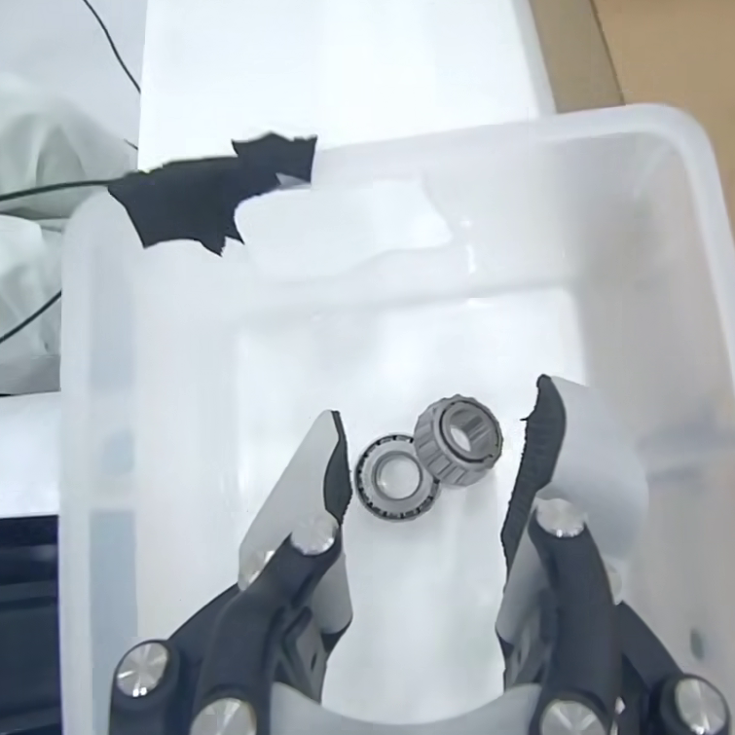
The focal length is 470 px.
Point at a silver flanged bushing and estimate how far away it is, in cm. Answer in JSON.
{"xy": [459, 439], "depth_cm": 19.1}
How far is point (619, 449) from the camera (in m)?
0.096
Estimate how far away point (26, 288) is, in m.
0.427
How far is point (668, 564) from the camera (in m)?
0.163
